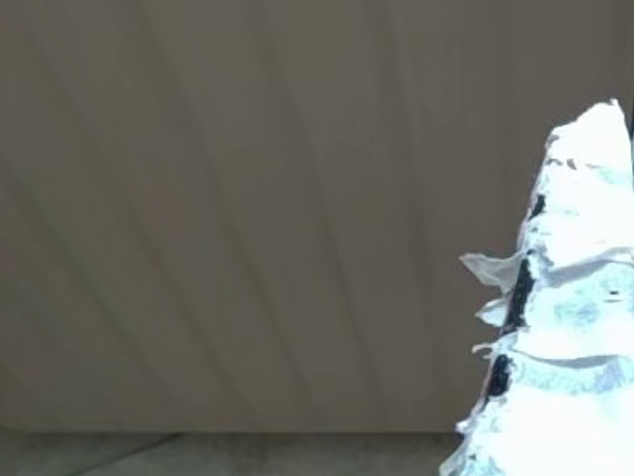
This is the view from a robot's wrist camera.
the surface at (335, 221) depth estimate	52.1cm
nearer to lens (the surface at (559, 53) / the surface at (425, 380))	The surface at (559, 53)
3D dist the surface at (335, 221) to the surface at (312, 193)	2.4cm
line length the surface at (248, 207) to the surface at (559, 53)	18.5cm
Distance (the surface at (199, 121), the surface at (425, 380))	27.5cm
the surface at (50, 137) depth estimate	49.2cm
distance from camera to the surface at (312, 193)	50.4cm
